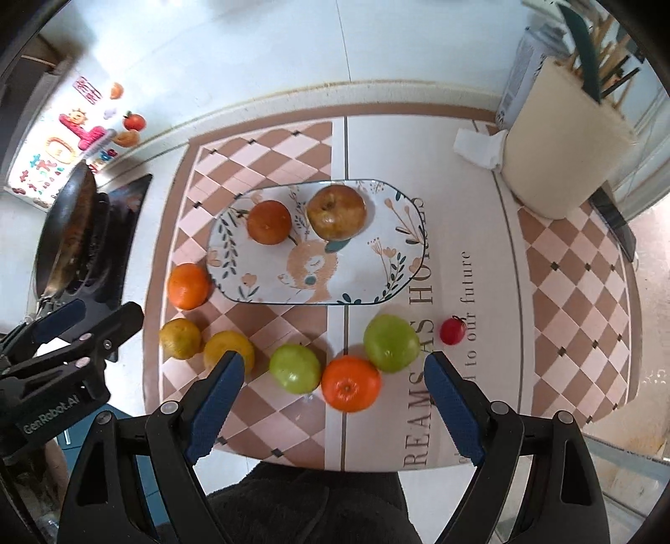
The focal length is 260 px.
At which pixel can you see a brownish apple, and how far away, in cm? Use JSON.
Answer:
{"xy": [337, 211], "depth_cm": 26.6}

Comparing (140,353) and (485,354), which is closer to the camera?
(485,354)

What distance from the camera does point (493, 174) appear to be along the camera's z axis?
12.32 inches

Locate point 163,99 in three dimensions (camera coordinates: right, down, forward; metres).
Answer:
(-0.324, -0.351, 0.315)

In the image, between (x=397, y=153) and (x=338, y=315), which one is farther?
(x=397, y=153)

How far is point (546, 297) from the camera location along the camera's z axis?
0.263 m

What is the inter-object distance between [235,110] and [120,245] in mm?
356

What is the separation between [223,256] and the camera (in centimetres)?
33.0

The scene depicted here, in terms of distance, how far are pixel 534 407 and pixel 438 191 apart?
327 mm

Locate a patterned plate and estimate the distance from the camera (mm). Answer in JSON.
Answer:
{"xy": [369, 268], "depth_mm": 303}

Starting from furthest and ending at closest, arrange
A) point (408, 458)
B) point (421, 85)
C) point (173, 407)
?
point (421, 85)
point (408, 458)
point (173, 407)

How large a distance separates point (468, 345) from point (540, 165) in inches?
9.87

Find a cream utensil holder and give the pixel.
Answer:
[561,146]

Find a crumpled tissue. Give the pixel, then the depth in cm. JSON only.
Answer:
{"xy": [478, 146], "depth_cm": 31.4}

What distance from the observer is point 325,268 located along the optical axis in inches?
12.26

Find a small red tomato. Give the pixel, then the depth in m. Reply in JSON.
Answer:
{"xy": [452, 330], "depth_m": 0.257}

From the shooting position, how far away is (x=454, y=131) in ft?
1.114

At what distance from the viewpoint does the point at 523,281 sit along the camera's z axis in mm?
274

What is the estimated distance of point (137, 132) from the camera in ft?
1.229

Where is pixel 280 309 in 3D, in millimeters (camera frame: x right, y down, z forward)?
(-66, 32, 318)

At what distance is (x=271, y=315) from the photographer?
31.8cm

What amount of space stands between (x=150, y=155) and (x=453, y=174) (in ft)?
2.094
